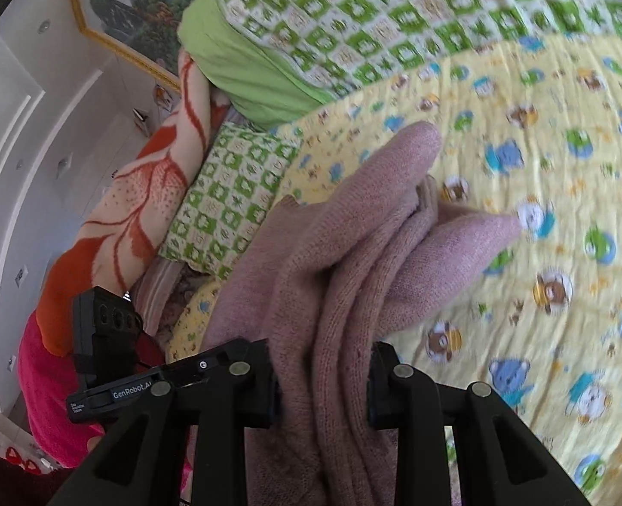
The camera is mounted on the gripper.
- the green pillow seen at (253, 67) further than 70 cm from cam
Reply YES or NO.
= NO
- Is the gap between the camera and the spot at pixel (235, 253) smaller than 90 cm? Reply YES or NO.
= YES
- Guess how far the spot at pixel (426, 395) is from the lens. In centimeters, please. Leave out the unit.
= 6.3
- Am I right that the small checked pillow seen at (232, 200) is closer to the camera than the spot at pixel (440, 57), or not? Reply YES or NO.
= NO
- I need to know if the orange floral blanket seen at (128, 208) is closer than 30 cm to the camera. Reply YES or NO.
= NO
